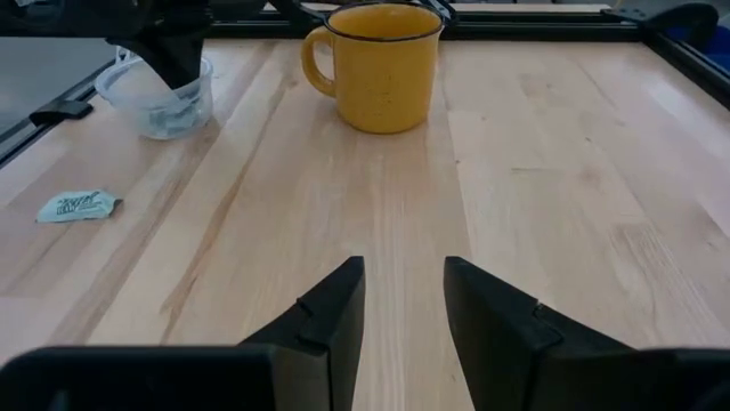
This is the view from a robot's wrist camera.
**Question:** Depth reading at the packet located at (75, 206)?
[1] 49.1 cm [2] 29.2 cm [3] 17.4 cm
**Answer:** 2

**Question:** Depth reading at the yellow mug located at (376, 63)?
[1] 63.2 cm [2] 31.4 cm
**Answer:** 2

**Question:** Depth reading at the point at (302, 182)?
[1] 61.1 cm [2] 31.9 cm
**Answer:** 2

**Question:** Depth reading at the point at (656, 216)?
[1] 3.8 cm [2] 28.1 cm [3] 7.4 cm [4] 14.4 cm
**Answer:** 2

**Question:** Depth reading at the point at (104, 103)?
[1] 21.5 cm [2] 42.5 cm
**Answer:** 2

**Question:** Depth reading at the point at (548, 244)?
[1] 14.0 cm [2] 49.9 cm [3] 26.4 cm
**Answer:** 3

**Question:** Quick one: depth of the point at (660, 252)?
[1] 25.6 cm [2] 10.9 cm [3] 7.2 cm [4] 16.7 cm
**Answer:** 1

